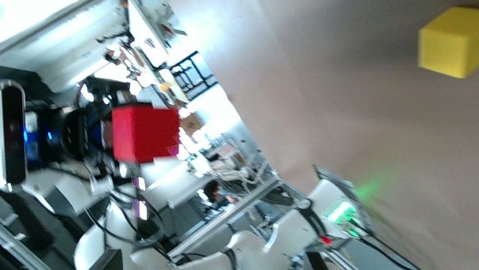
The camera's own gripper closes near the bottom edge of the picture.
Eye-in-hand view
Question: Does the red block at column 145, row 129 appear on the right-hand side relative to the gripper? Write 1 for yes and 0 for no.
Answer: 0

Question: Forward distance along the approach axis, fingertips to the red block at column 145, row 129?
Answer: 102 millimeters.

Question: wrist cam says up or down from the gripper axis for the red block at column 145, row 129?
Answer: Up.

